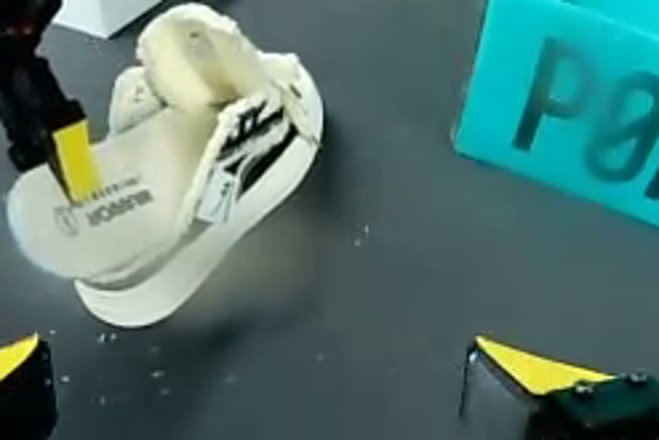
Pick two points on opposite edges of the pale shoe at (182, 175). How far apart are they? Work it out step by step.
Physical span ≈ 11.7 cm
Edge pixels: (110, 114), (246, 230)
Apparent span = √((246 − 110)² + (230 − 114)²) = 179 px
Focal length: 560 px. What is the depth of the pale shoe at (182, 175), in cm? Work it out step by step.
Distance = focal length × physical span ÷ apparent span = 560 × 11.7 ÷ 179 = 36.6 cm
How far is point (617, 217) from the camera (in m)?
0.39
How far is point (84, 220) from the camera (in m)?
0.29
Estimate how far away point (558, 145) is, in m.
0.39
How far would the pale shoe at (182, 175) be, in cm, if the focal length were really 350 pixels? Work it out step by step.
Distance = focal length × physical span ÷ apparent span = 350 × 11.7 ÷ 179 = 22.9 cm
